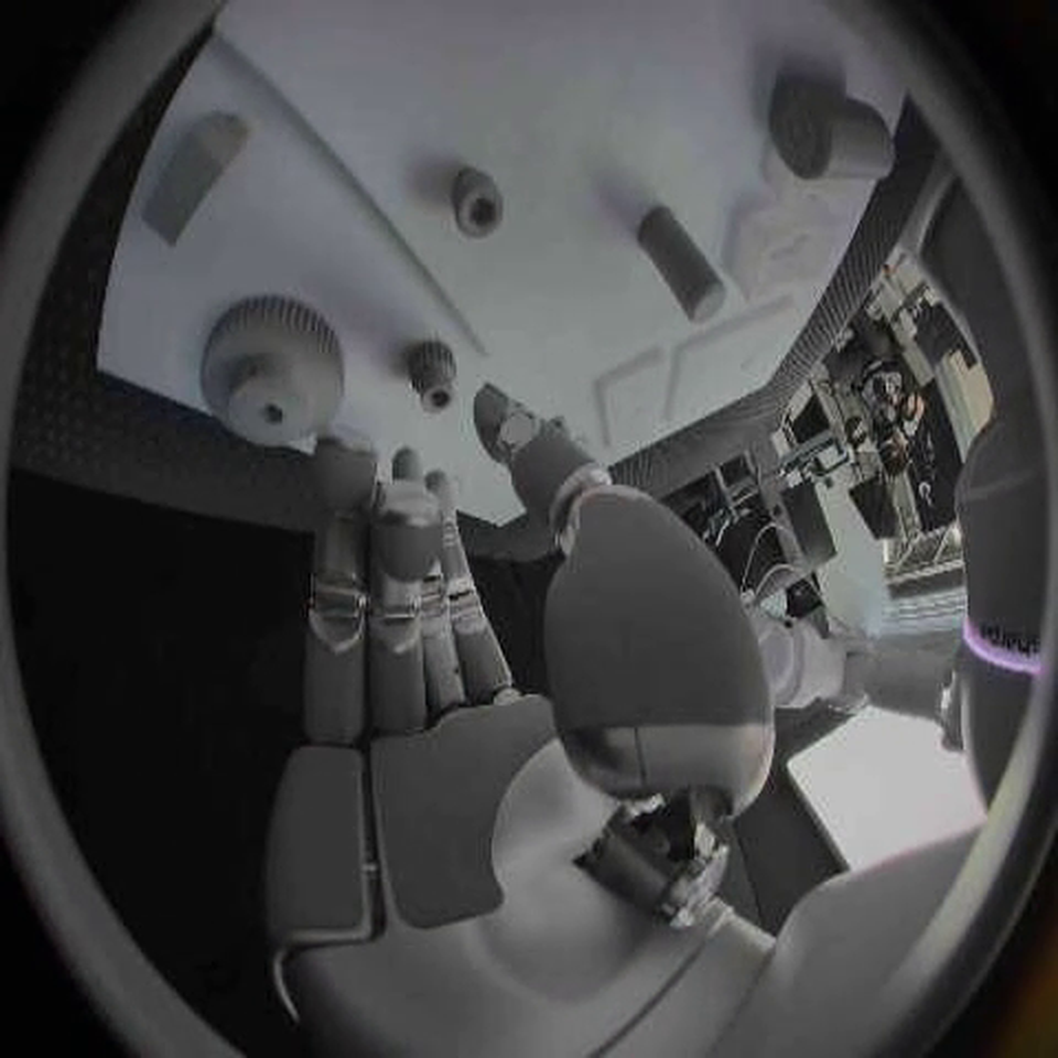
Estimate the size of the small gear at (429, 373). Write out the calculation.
Actual size ≈ 2.7 cm
Edge pixels: (429, 340), (429, 411)
Size in the image = 411 − 340 = 71 px
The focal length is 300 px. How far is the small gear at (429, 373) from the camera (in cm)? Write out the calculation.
Depth = focal length × actual size ÷ size in the image = 300 × 2.7 ÷ 71 = 11.4 cm
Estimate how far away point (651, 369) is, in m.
0.18
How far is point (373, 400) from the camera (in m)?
0.14
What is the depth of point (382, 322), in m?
0.10
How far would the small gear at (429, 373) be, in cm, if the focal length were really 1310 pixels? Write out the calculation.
Depth = focal length × actual size ÷ size in the image = 1310 × 2.7 ÷ 71 = 49.8 cm
